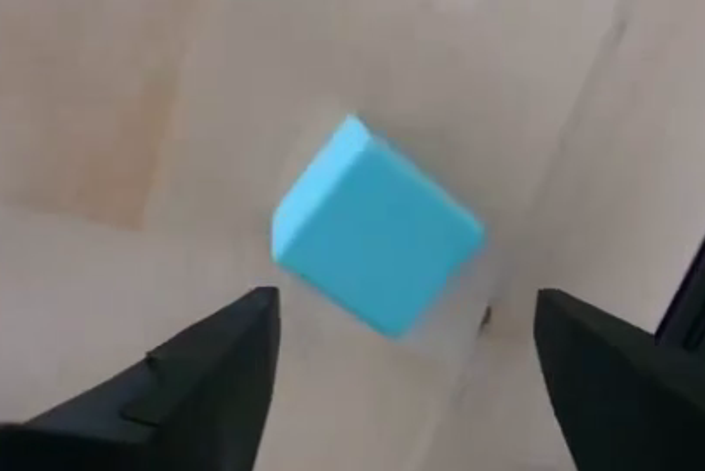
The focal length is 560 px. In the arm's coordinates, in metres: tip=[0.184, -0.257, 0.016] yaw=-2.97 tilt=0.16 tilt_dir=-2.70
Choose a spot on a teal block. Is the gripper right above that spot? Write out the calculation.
Teal block: pixel (375, 233)
Where the gripper would land: (413, 307)
Error right in the picture ≈ -0.008 m
Error up in the picture ≈ 0.016 m
Picture right, in the arm's axes = (cos(yaw), sin(yaw)) = (cos(-2.97), sin(-2.97)) = (-0.985, -0.171)
Picture up, in the arm's axes = (-sin(yaw), cos(yaw)) = (0.171, -0.985)
Move = error right × picture right + error up × picture up = -0.008 × (-0.985, -0.171) + 0.016 × (0.171, -0.985) = (0.011, -0.014) m
Goal = tip + move = (0.184, -0.257) + (0.011, -0.014) = (0.195, -0.271) m
Distance to move = √(0.011² + (-0.014)²) = 0.018 m
Lined up (within 0.02 m)? 0.018 < 0.02, so yes
